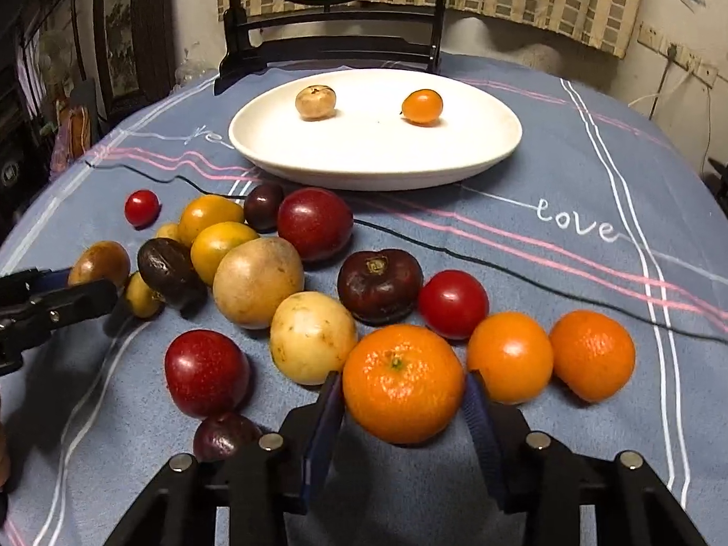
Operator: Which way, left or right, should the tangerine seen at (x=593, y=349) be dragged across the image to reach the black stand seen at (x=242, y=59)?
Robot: Left
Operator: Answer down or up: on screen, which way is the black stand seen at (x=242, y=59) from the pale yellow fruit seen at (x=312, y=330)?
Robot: Up
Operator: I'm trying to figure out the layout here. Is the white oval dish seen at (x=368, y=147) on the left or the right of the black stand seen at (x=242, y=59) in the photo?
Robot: Right
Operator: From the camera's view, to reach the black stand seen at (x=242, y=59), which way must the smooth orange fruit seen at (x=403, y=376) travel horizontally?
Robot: Left
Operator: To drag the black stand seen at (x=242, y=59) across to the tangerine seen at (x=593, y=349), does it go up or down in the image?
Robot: Down
